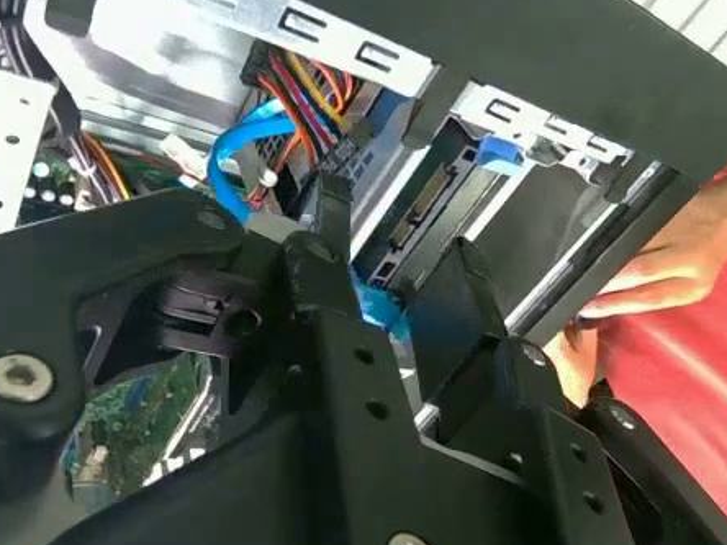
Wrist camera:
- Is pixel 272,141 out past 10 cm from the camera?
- yes
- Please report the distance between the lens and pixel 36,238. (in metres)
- about 0.09 m
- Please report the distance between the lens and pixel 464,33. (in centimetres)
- about 16 cm
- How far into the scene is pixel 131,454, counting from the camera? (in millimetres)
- about 455 mm
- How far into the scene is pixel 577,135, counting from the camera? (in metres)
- about 0.21 m
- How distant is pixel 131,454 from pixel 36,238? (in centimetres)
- about 41 cm
